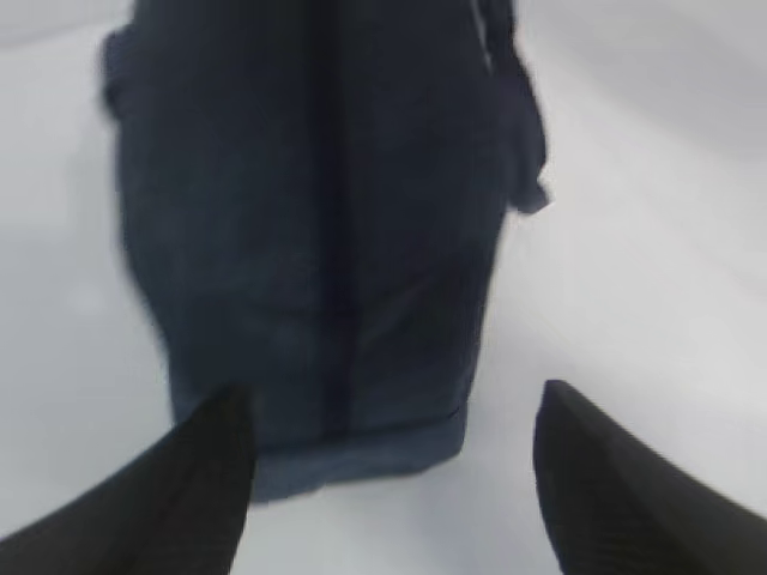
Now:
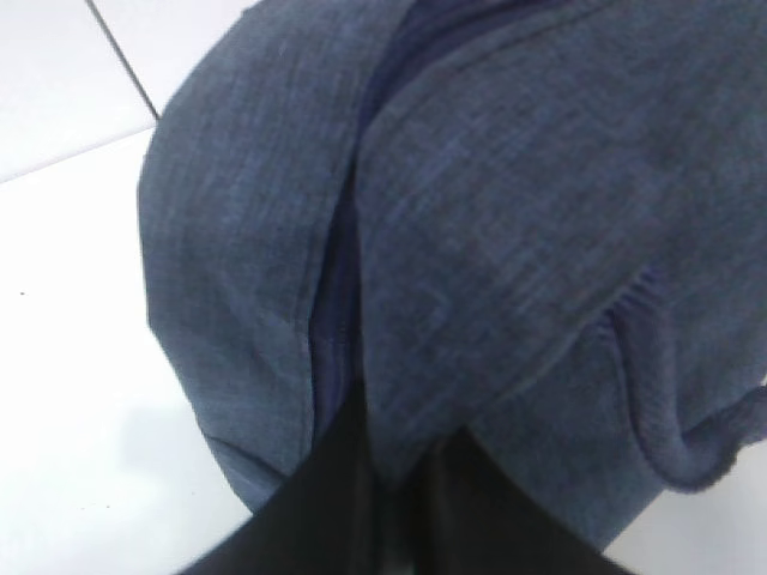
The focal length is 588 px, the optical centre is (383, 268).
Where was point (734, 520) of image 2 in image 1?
[522, 420]
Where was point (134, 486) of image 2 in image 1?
[5, 454]
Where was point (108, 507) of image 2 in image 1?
out of view
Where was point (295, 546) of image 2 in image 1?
on the gripper
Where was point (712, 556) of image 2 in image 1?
[508, 447]
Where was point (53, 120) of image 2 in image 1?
out of view
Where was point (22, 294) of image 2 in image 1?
out of view
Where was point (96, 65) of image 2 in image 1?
out of view
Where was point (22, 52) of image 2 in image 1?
out of view
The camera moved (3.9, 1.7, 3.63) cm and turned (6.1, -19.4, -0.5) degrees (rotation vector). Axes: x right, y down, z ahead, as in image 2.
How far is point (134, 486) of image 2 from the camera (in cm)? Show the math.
Same point in image 1: (5, 454)
Lens distortion: small
Corrected for the turn = (5, 454) rotated by (-6.1, 19.4, 0.5) degrees = (234, 492)
Parallax in x = 234 - 134 = 100 px
Pixels from centre = 234 - 383 = -149 px
Depth = (focal length · move right - pixels from centre · move ahead) / parallax = (588 · 3.9 - (-149) · 3.63) / 100 = (2293.2 - (-540.87)) / 100 = 2834.07 / 100 = 28.3 cm
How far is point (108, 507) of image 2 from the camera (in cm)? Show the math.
Same point in image 1: out of view, so can't triangulate
Depth ≈ 28.1 cm
